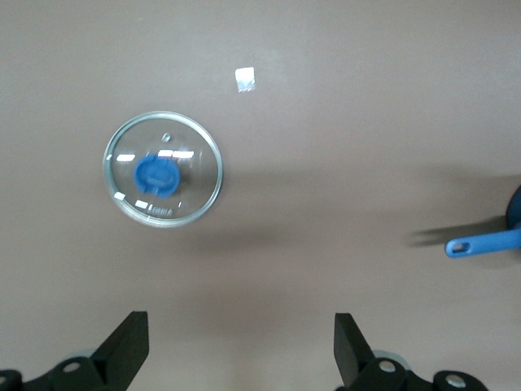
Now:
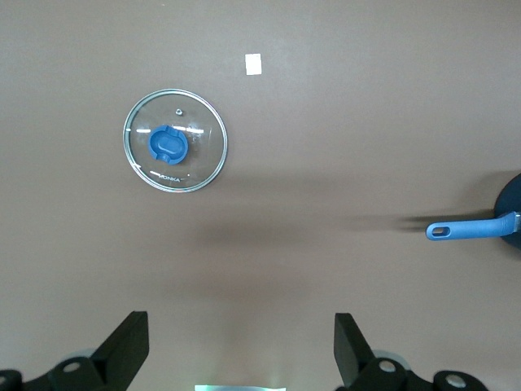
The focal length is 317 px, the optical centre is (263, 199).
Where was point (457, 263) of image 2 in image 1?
[470, 274]
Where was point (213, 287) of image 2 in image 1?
[216, 323]
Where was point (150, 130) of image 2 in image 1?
[134, 158]
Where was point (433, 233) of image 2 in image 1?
[453, 249]
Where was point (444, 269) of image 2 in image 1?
[457, 281]
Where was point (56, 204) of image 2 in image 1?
[32, 248]
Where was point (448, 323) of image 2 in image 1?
[465, 336]
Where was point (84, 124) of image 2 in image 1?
[58, 156]
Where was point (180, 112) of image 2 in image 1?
[167, 136]
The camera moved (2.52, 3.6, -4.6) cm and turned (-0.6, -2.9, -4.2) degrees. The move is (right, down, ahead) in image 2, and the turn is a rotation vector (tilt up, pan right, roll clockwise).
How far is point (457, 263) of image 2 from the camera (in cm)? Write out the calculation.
Same point in image 1: (470, 274)
Lens distortion: small
Without the rotation = (470, 274) rotated by (0.6, 2.9, 4.2) degrees = (487, 289)
Disparity in x = 487 - 457 = 30 px
Pixels from centre = 487 - 263 = 224 px
Depth = (focal length * move right - pixels from centre * move ahead) / disparity = (317 * 2.52 - 224 * (-4.6)) / 30 = (798.84 - (-1030.4)) / 30 = 1829.24 / 30 = 61.0 cm
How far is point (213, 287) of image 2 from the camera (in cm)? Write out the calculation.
Same point in image 1: (216, 323)
Lens distortion: small
Without the rotation = (216, 323) rotated by (0.6, 2.9, 4.2) degrees = (224, 315)
Disparity in y = 315 - 287 = 28 px
Pixels from centre = 315 - 199 = 116 px
Depth = (focal length * move down - pixels from centre * move ahead) / disparity = (317 * 3.6 - 116 * (-4.6)) / 28 = (1141.2 - (-533.6)) / 28 = 1674.8 / 28 = 59.8 cm
